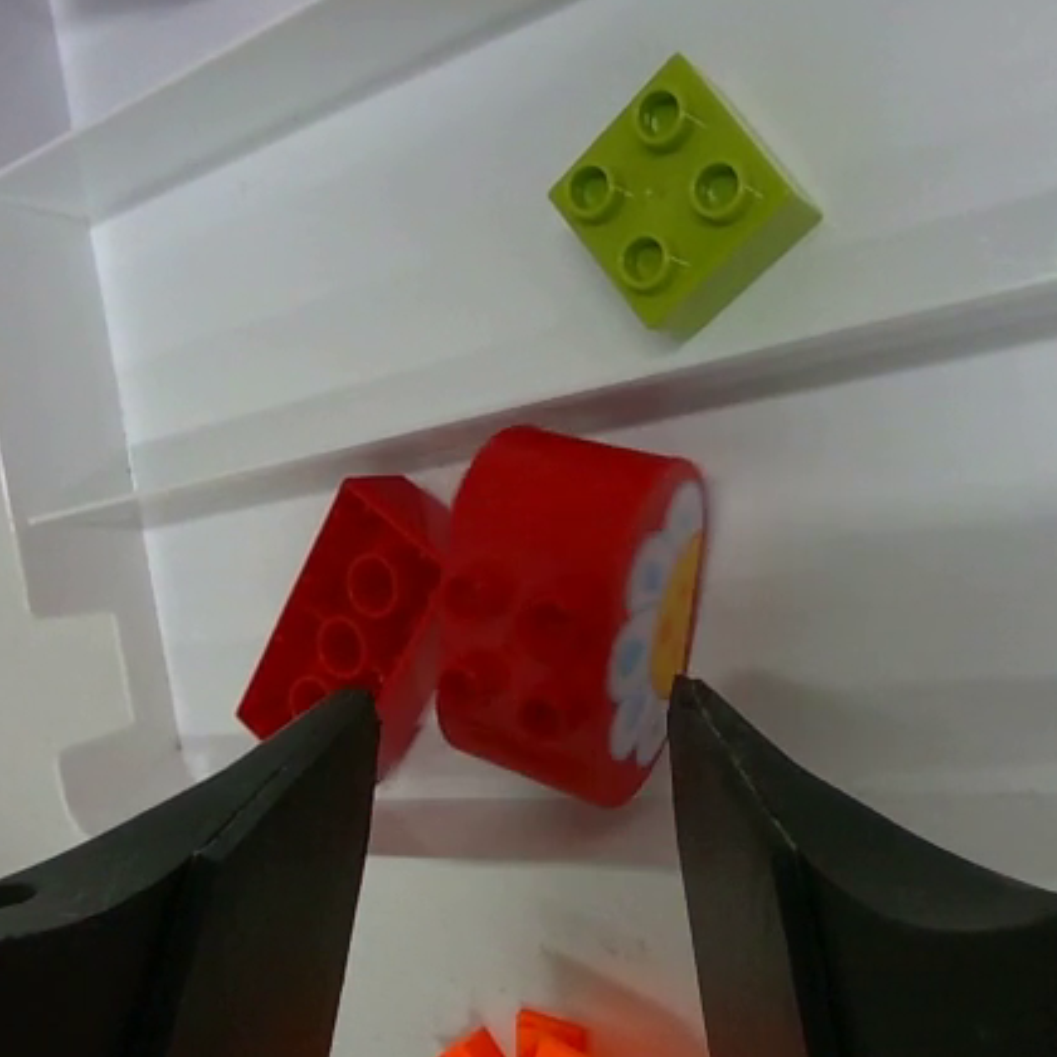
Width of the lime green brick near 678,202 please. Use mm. 32 millimeters
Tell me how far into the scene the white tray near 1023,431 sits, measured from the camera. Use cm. 15.9 centimeters
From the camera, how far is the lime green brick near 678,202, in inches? 6.3 inches
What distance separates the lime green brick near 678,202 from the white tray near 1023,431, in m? 0.067 meters
